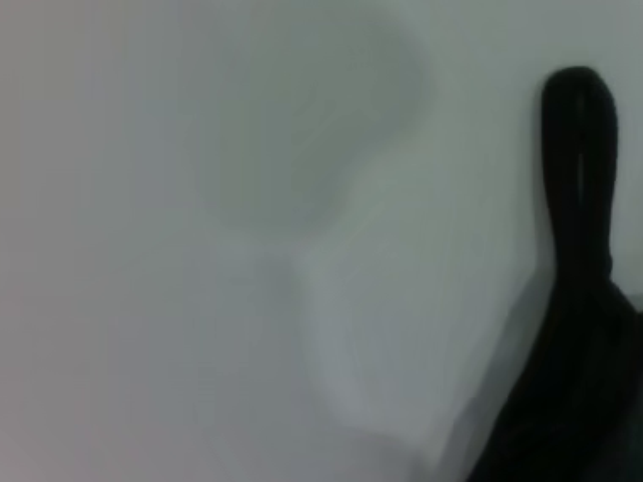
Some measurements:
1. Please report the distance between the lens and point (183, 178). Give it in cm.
19.9
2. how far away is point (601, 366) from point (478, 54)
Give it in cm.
6.6
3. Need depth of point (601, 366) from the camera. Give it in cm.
19.8
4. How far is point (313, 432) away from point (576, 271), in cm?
6.0
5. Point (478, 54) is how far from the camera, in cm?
20.6
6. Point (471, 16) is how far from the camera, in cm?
20.7
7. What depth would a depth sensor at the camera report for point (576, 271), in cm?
20.2
